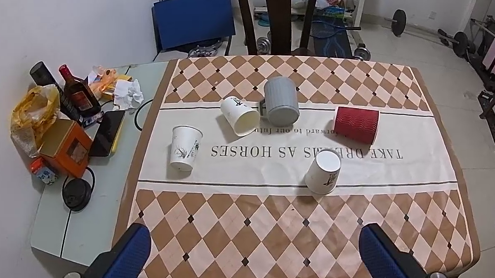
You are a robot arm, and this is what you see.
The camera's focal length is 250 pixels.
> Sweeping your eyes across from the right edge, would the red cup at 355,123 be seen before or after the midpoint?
Before.
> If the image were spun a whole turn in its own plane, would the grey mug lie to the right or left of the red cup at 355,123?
Left.
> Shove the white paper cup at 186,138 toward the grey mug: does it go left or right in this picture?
Right.
